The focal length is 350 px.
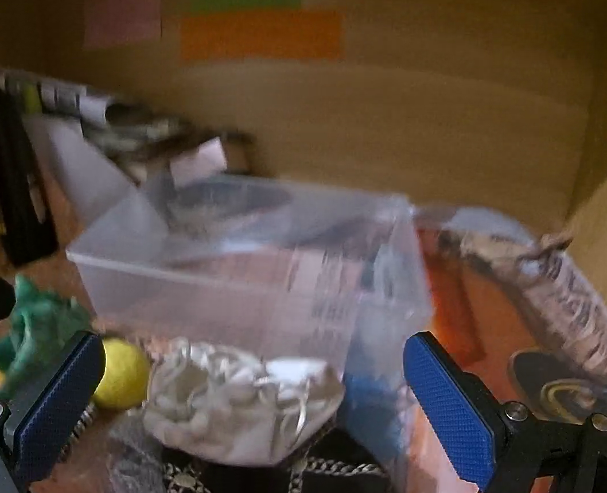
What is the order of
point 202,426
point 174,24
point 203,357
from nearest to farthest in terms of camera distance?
point 202,426, point 203,357, point 174,24

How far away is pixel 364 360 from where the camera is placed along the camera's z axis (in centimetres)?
23.1

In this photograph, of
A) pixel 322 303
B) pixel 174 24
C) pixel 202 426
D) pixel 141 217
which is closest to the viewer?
pixel 202 426

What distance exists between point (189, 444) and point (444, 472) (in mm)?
149

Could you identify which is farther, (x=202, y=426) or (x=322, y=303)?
(x=322, y=303)

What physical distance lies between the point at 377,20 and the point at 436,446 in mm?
392

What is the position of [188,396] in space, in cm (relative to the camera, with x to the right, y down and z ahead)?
(-6.1, 8.4, 17.6)

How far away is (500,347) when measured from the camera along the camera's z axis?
0.874ft

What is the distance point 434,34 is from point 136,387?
0.42m

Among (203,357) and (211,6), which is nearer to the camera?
(203,357)

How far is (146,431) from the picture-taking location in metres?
0.16

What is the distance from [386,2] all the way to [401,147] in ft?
0.55

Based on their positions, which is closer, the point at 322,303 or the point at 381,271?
the point at 322,303

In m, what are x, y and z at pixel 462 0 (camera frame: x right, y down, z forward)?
(0.183, -0.259, 0.286)

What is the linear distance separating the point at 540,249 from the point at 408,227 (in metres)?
0.24

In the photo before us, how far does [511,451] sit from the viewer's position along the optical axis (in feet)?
0.19

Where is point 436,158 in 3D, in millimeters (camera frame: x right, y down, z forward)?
(159, -101, 387)

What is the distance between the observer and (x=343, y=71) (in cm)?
36.3

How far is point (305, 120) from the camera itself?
15.85 inches

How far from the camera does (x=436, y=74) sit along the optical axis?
1.115 feet

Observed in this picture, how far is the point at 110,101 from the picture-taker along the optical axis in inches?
12.36

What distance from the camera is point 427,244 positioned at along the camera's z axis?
424 millimetres

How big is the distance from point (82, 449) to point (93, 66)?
0.51m
